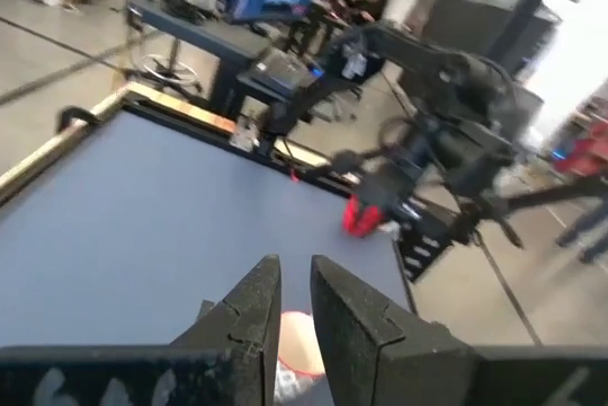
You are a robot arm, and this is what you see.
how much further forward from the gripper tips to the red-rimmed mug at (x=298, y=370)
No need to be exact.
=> ~22cm
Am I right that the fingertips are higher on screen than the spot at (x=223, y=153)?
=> no
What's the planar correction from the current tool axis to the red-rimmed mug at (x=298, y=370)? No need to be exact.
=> right 3cm, down 25cm
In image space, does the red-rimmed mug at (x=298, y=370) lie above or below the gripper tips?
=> below
